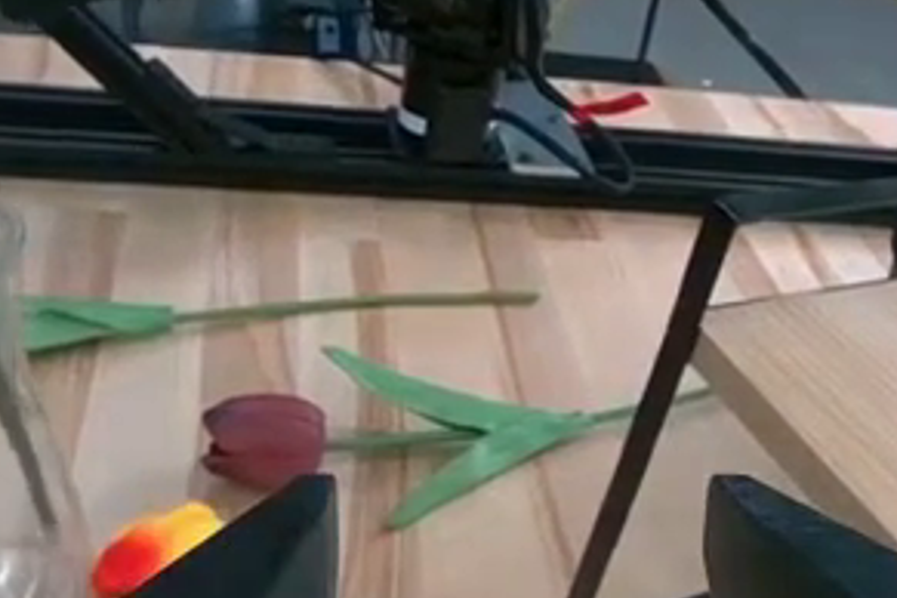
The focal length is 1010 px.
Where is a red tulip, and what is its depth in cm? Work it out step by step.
Location: (266, 426)
Edges: (211, 442), (325, 442)
Span in pixels = 325 - 211 = 114 px
Physical span ≈ 4.2 cm
Distance from the camera = focal length × physical span / span in pixels = 1010 × 4.2 / 114 = 37.2 cm
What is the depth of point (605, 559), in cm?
31.4
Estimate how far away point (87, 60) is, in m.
0.50
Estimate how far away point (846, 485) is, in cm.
21.8
